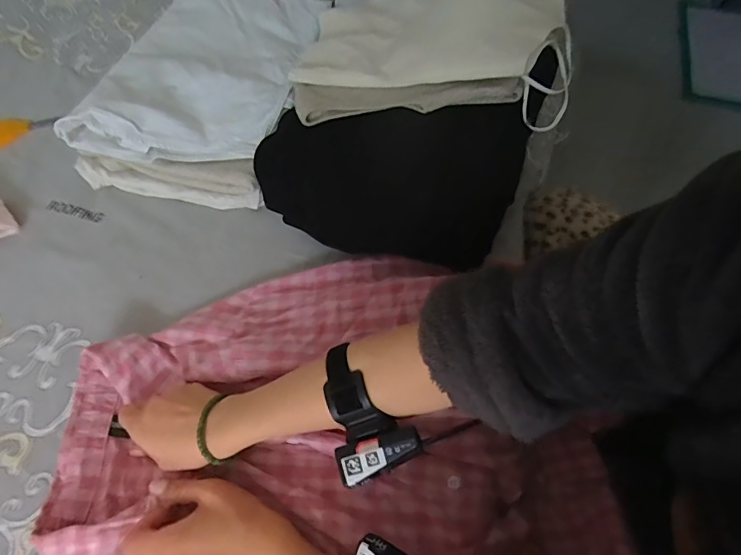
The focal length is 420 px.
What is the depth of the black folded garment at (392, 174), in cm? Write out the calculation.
Endpoints: (253, 170), (525, 158)
Actual size ≈ 30.9 cm
Size in the image = sqrt((525 - 253)^2 + (170 - 158)^2) = 272 px
Distance = focal length * actual size / size in the image = 420 * 30.9 / 272 = 47.7 cm
